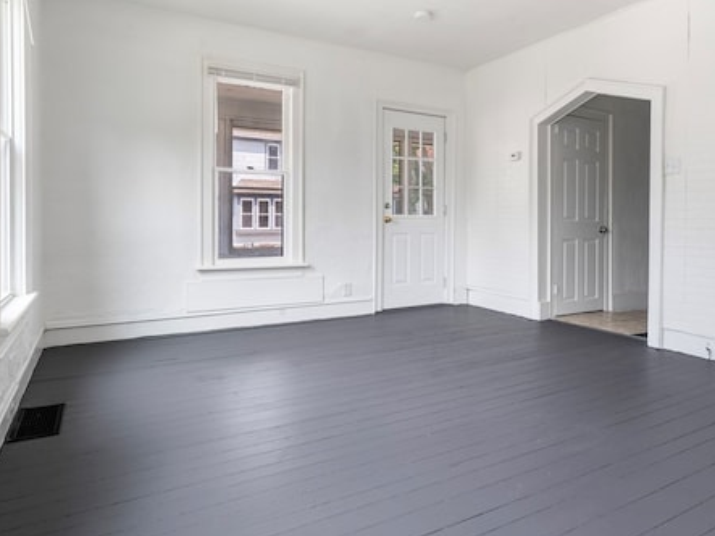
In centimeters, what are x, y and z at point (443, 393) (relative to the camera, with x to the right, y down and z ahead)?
(52, 75, 298)

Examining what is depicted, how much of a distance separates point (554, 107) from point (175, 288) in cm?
404

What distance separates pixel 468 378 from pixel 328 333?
1.63m

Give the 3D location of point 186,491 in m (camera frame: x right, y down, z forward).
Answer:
(-0.65, 0.85, 1.91)

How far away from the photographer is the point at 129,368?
3410 millimetres

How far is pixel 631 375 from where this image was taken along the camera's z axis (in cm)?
333

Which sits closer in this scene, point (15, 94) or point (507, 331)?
point (15, 94)

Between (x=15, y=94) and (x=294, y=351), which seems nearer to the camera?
(x=15, y=94)

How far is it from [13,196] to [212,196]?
69.1 inches

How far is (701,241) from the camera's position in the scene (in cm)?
368

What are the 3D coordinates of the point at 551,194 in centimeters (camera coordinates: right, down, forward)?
(206, -79, 512)

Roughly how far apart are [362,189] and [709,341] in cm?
334

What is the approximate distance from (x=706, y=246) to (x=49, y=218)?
16.8 feet

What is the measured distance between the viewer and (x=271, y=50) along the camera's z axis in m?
4.64

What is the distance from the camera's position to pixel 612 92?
420 centimetres

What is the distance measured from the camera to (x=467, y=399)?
2.87 m

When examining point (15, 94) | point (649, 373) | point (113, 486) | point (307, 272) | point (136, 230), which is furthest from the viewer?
point (307, 272)

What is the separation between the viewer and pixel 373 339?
4.30 m

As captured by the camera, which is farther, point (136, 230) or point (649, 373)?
point (136, 230)

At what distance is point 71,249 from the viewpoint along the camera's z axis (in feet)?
13.0

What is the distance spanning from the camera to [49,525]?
169 cm

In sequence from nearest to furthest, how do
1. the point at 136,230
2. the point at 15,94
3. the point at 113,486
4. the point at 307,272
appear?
the point at 113,486
the point at 15,94
the point at 136,230
the point at 307,272

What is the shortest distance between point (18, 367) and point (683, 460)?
3346 mm
